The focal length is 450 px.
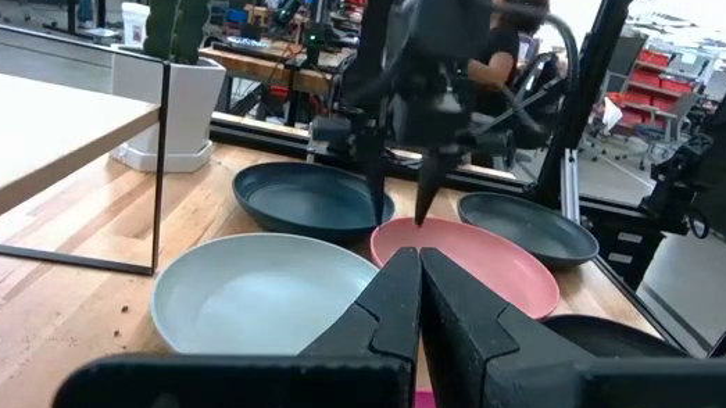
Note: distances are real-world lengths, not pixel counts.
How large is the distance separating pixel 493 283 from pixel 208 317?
311 millimetres

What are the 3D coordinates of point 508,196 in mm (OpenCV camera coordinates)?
(247, -13, 752)

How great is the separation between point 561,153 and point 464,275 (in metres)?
0.769

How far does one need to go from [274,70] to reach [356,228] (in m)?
1.405

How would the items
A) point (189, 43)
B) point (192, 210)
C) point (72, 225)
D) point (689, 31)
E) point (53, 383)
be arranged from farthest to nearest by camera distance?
point (689, 31), point (189, 43), point (192, 210), point (72, 225), point (53, 383)

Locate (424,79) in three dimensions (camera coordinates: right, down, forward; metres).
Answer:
(0.049, -0.100, 0.356)

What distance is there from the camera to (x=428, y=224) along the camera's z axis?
0.582 meters

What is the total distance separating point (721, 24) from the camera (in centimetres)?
448.9

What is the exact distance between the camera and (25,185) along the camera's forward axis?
0.207 metres

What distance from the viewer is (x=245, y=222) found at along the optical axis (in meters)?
0.528

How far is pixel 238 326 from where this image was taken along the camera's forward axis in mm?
366

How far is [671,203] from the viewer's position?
795 millimetres

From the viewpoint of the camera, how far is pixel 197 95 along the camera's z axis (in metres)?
0.585

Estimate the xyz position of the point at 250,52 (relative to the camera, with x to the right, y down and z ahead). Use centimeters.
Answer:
(-48.4, -65.7, 194.0)

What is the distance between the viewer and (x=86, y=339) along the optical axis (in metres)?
0.324

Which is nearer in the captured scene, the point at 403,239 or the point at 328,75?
the point at 403,239

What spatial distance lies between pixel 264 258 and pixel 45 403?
8.02 inches

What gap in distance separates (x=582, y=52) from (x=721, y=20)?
534.9cm

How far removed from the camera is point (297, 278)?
1.442 feet

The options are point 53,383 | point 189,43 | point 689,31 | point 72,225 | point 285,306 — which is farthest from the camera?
point 689,31

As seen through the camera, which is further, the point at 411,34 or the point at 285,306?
the point at 285,306

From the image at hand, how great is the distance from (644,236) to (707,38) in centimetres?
525.0
